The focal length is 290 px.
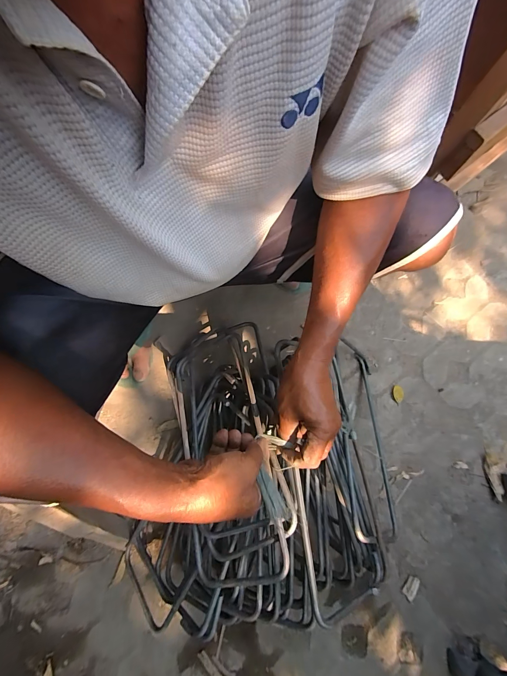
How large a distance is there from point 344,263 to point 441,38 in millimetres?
177

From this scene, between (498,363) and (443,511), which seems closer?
(443,511)

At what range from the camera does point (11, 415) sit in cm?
20.9

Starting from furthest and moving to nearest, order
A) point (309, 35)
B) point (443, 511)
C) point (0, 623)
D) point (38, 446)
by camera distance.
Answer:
point (443, 511), point (0, 623), point (38, 446), point (309, 35)

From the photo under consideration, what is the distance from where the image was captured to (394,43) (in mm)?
169

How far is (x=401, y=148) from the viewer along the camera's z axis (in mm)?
269

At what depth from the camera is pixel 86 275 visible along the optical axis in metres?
0.251

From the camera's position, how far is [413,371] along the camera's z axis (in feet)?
2.203

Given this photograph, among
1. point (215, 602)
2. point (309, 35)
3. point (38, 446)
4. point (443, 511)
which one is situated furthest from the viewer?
point (443, 511)

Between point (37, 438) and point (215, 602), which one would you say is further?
point (215, 602)

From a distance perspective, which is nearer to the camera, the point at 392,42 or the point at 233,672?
the point at 392,42

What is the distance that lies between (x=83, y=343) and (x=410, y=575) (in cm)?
71.3

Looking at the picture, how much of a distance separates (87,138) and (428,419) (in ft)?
2.403

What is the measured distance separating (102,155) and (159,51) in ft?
0.212

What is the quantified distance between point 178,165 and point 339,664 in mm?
798

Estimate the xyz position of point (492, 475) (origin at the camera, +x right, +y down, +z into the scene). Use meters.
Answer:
(0.508, 0.291, 0.620)

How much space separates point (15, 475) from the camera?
205 mm

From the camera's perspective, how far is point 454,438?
25.24 inches

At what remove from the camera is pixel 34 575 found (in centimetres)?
51.6

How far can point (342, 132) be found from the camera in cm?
22.6

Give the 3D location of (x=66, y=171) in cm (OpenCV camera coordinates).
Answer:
(-10.1, -9.0, 15.8)

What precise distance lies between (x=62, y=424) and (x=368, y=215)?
34.1 cm

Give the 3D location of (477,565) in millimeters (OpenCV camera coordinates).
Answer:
(442, 449, 577)
